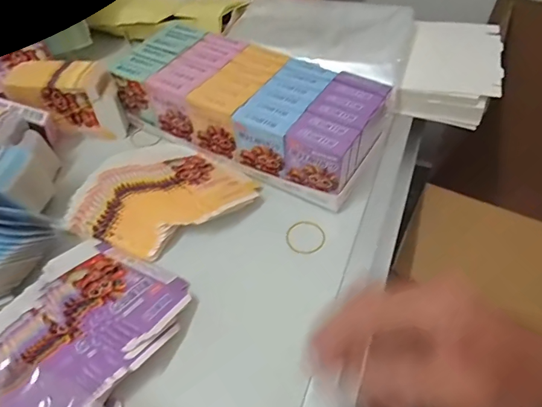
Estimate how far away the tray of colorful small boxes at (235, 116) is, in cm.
53.2
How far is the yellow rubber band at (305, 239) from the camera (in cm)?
46.2
